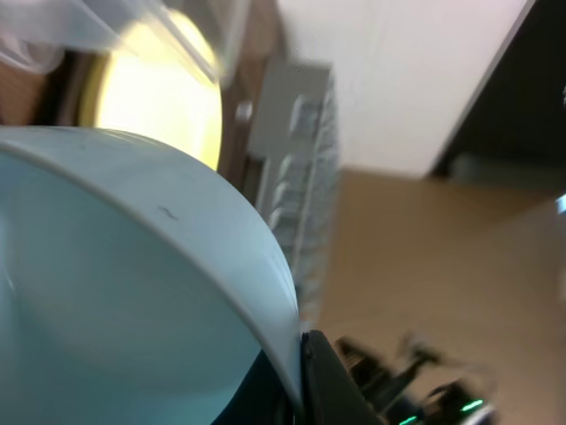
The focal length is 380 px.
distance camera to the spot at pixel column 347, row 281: 115 cm
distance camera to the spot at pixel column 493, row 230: 114 cm
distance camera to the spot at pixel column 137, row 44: 26 cm
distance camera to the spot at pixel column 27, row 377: 12 cm
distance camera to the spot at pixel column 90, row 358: 14 cm
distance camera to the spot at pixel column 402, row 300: 112 cm
